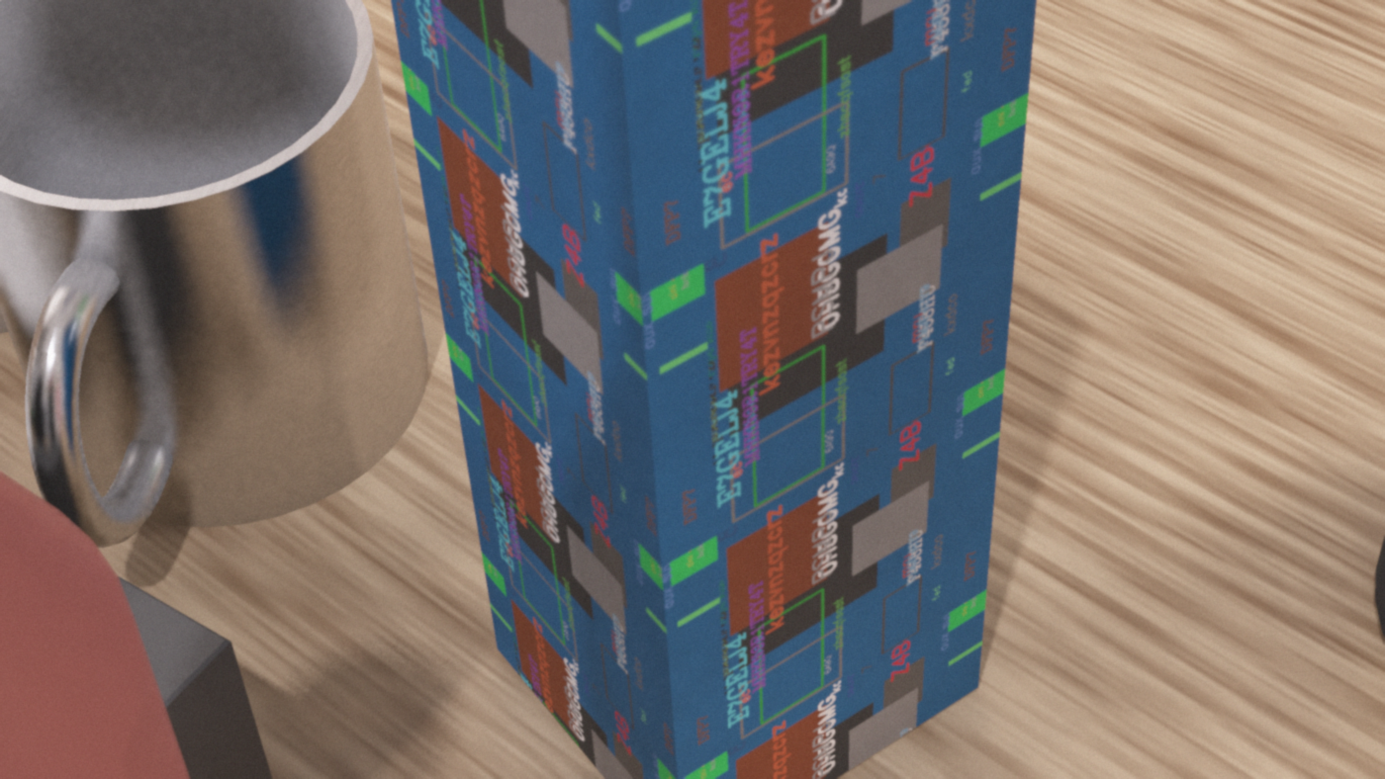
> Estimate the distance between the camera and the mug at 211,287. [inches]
18 inches.
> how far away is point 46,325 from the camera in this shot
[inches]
18 inches.
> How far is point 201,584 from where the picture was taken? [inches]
20 inches.
